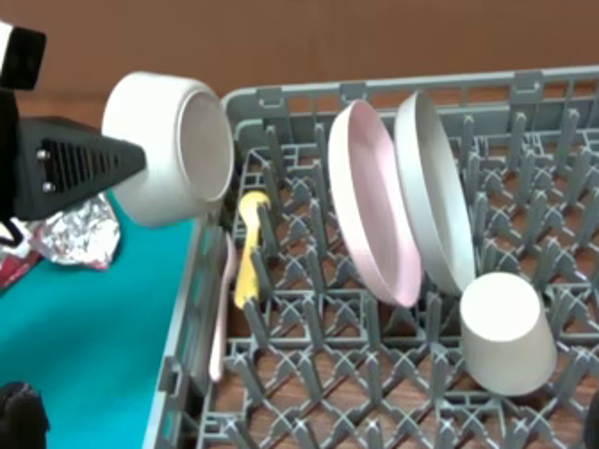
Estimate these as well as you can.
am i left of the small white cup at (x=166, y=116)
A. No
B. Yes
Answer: A
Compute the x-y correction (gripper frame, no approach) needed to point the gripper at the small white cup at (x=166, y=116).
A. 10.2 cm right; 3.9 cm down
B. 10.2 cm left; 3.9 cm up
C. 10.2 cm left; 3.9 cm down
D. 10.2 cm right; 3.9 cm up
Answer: C
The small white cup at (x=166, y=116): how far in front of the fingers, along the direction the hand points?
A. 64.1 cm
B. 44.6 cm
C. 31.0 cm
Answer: C
